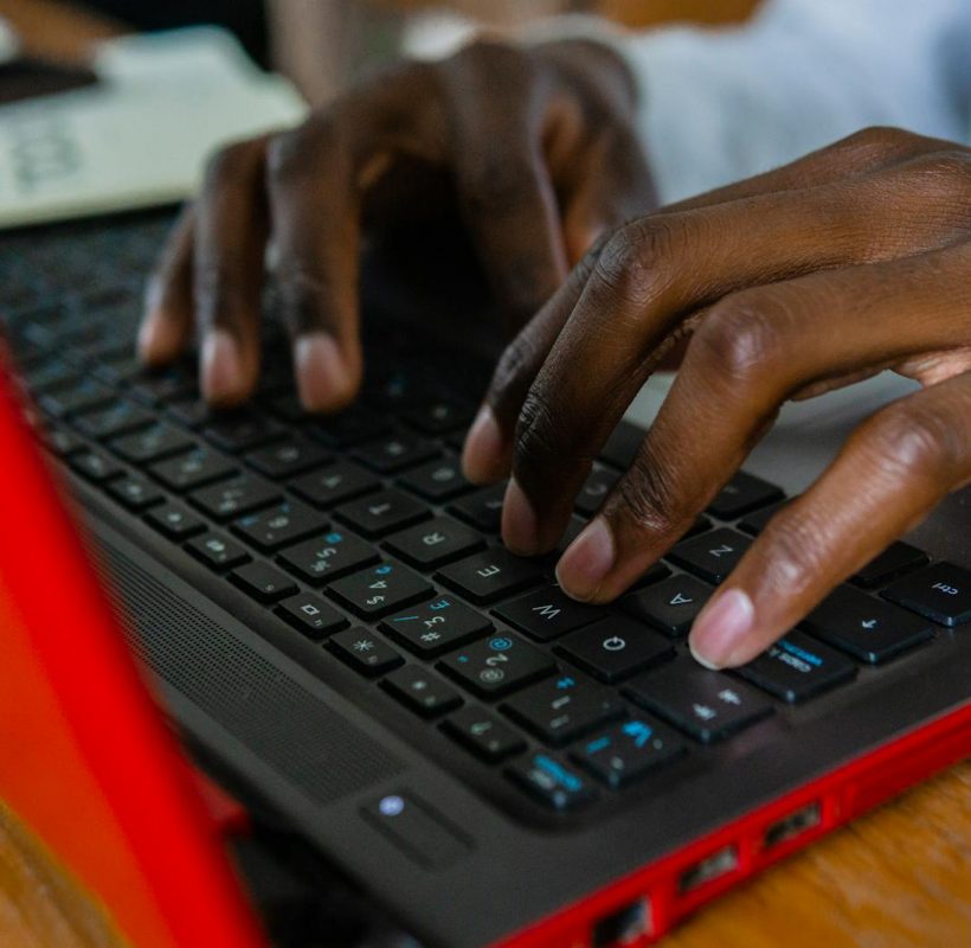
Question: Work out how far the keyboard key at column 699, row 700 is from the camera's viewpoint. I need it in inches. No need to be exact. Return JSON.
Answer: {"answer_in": 12}

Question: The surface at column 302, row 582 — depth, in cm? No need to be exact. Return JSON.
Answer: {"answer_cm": 37}

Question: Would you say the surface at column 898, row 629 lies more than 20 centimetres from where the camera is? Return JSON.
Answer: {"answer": true}

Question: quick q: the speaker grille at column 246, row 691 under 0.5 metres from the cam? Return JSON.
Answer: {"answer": true}

